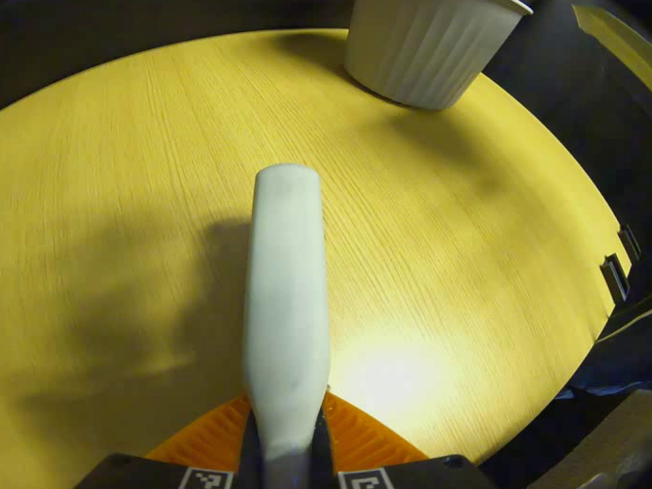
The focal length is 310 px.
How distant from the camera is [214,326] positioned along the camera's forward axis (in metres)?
0.185

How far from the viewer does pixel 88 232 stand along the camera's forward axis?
0.190 metres

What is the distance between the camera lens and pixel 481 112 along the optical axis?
389mm

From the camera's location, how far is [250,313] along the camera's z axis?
11.4 centimetres

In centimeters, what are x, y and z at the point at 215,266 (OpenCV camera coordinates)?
(-7.8, 1.7, 20.4)

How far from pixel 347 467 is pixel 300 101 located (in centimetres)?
35.4

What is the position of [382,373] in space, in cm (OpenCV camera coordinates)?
(4.3, 10.2, 19.5)

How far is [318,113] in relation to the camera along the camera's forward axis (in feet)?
0.987

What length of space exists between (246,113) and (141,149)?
11.4 centimetres

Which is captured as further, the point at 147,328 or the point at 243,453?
the point at 147,328

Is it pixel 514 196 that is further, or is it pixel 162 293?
pixel 514 196

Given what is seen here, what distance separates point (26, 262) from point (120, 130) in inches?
7.05

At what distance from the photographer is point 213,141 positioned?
25.5cm

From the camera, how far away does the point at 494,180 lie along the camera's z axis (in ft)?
1.033

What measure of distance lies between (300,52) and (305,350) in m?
0.454

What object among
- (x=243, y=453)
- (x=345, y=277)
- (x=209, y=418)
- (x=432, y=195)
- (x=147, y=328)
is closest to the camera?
(x=243, y=453)

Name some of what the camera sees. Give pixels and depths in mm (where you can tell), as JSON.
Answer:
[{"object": "white ribbed garbage bin", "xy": [430, 35]}, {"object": "small broom", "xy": [286, 290], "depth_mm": 115}]

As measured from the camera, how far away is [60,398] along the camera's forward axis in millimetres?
127
